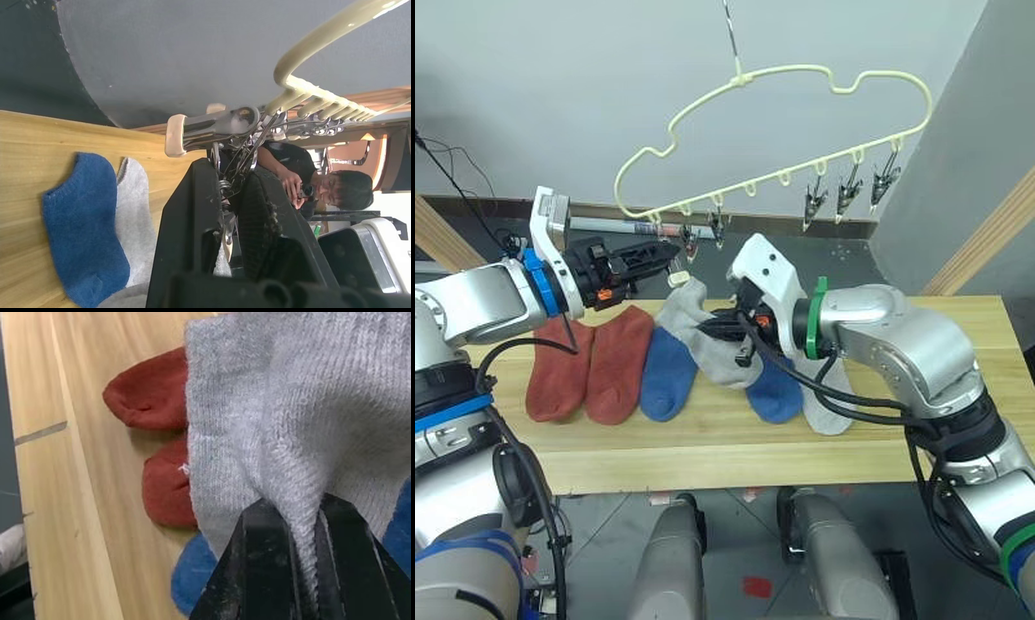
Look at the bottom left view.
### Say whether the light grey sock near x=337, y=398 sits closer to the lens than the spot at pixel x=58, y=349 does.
Yep.

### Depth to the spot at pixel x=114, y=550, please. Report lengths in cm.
30.2

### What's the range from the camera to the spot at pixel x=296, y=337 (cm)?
9.0

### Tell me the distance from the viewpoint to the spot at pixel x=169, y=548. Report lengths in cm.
29.4

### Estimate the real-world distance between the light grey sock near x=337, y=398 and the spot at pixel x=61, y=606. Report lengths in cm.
25.2

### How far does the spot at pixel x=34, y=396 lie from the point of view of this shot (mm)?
409

